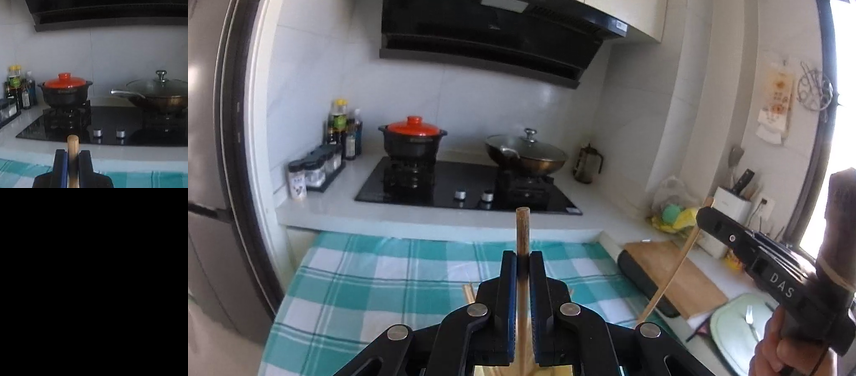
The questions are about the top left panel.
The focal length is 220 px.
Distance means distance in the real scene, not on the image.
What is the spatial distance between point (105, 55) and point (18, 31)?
55.0 cm

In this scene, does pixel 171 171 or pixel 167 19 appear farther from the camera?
pixel 167 19

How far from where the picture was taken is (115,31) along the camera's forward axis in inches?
45.43

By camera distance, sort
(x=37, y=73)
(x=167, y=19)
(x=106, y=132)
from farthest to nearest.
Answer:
1. (x=37, y=73)
2. (x=167, y=19)
3. (x=106, y=132)

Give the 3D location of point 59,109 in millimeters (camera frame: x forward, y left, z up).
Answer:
(999, 159, -72)

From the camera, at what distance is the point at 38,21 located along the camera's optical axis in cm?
112.3

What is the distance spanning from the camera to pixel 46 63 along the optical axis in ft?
4.162

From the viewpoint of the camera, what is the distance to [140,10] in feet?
3.323

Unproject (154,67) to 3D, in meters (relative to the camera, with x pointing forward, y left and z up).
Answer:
(1.159, -0.329, 0.143)

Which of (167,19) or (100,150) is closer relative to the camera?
(100,150)

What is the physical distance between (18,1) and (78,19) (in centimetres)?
44.7

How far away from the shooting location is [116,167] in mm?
685

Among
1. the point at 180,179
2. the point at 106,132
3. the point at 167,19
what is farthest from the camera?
the point at 167,19

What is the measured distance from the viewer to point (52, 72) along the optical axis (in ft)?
4.182

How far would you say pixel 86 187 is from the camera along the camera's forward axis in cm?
8.9

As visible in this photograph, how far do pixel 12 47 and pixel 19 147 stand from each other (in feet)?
2.338

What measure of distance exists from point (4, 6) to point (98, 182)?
1301mm

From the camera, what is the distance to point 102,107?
117.8cm

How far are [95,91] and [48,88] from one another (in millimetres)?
383

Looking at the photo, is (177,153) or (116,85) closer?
(177,153)

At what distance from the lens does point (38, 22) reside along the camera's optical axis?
112.6 centimetres

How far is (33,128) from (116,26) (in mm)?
675

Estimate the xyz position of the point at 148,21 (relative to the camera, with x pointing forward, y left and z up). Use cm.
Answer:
(102.6, -27.6, 35.7)
